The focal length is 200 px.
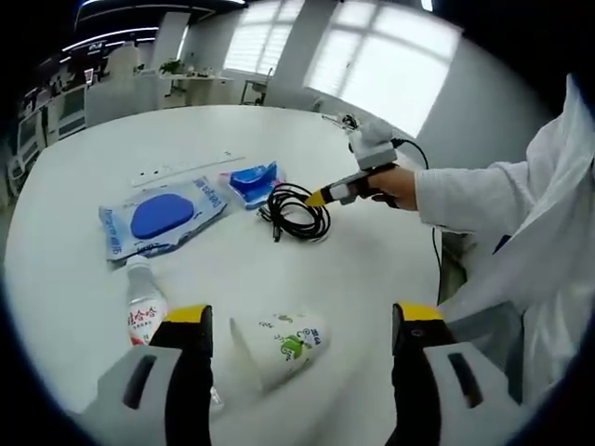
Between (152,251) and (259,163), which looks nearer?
(152,251)

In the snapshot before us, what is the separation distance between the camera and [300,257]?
11.68 inches

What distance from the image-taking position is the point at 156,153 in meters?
0.37

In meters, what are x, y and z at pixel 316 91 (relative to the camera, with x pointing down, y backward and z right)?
(-1.805, -2.293, 0.190)

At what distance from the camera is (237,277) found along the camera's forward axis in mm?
236

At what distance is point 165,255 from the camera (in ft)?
0.70

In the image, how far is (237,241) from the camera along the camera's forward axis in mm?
279

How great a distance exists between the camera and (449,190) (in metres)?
0.22

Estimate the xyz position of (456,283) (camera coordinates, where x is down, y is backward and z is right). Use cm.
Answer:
(62.5, -144.4, 153.2)

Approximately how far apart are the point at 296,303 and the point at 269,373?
118 millimetres

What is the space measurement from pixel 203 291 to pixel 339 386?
198mm

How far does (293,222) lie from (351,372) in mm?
243

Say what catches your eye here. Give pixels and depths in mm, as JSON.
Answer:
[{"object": "worktop", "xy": [363, 269], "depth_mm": 321}, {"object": "toppled paper cup", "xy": [283, 344], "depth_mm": 140}]

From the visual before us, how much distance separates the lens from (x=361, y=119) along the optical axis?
214.2 cm

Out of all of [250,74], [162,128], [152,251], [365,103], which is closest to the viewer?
[152,251]

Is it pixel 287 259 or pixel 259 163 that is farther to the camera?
pixel 259 163

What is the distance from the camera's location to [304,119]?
1111 millimetres

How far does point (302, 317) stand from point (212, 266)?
0.447 feet
